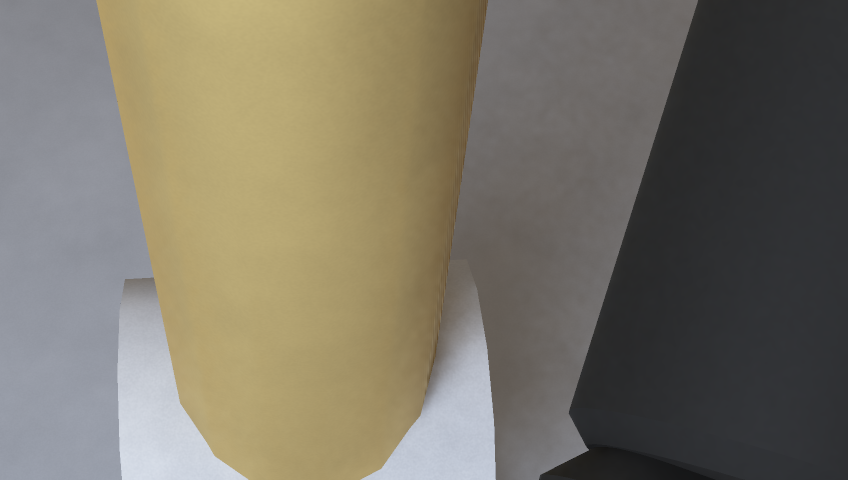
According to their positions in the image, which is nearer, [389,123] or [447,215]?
[389,123]

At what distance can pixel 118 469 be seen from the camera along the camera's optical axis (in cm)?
62.0

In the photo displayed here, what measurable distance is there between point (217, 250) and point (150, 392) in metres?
0.13

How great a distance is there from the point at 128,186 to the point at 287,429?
0.35 m

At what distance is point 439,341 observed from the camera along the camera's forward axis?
0.45m

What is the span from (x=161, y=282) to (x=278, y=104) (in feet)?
0.37

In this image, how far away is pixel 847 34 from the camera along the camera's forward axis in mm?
144

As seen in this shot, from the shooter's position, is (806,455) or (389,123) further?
(389,123)

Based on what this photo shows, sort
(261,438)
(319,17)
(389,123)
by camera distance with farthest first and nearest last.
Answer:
1. (261,438)
2. (389,123)
3. (319,17)

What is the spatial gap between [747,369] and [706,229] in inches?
0.62

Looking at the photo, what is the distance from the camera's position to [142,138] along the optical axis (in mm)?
305

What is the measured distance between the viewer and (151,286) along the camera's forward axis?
1.547ft

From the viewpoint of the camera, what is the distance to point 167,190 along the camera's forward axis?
0.31 m

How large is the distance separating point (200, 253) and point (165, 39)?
7.7cm

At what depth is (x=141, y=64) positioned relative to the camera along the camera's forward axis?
275mm

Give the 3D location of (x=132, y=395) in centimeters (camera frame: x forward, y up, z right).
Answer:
(43.9, -4.7, -8.9)

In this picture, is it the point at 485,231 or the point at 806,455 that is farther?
the point at 485,231

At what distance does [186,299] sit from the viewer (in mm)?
353

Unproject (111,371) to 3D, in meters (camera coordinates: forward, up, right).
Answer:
(0.652, -0.060, -0.142)

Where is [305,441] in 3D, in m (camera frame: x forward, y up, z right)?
(0.407, -0.057, -0.034)

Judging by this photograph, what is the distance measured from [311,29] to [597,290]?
46.0 cm

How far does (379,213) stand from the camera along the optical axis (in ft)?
1.02

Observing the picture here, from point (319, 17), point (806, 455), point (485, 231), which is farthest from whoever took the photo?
point (485, 231)
